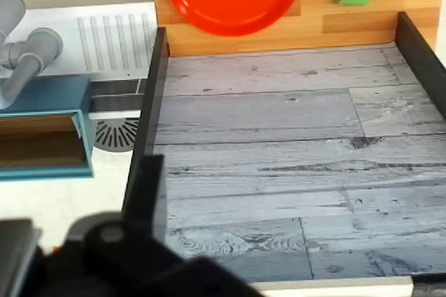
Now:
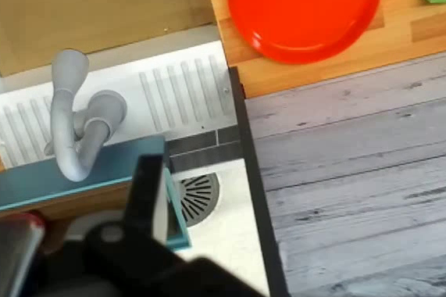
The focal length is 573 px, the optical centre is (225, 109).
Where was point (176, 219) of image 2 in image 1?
[84, 151]
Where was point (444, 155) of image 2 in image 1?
[303, 139]
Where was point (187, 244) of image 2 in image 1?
[90, 174]
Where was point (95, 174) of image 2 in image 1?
[20, 104]
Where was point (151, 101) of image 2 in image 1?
[85, 45]
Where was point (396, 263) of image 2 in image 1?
[228, 221]
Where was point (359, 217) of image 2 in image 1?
[218, 180]
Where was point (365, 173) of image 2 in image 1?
[238, 144]
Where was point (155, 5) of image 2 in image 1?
out of view
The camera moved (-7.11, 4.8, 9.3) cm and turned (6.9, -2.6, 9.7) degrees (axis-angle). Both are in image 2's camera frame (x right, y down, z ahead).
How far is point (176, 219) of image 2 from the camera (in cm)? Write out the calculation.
Same point in image 1: (84, 151)
Lens distortion: small
Corrected for the turn = (84, 151) rotated by (-6.9, 2.6, -9.7) degrees = (124, 242)
Shift in x = 124 - 176 = -52 px
Pixels from centre = 124 - 225 = -101 px
Depth = (focal length * move right - pixels from centre * move ahead) / shift = (573 * (-7.11) - (-101) * 9.3) / (-52) = (-4074.03 - (-939.3)) / (-52) = -3134.73 / (-52) = 60.3 cm
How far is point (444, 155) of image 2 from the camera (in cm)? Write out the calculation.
Same point in image 1: (303, 139)
Lens distortion: small
Corrected for the turn = (303, 139) rotated by (-6.9, 2.6, -9.7) degrees = (341, 193)
Shift in x = 341 - 444 = -103 px
Pixels from centre = 341 - 225 = 116 px
Depth = (focal length * move right - pixels from centre * move ahead) / shift = (573 * (-7.11) - 116 * 9.3) / (-103) = (-4074.03 - 1078.8) / (-103) = -5152.83 / (-103) = 50.0 cm
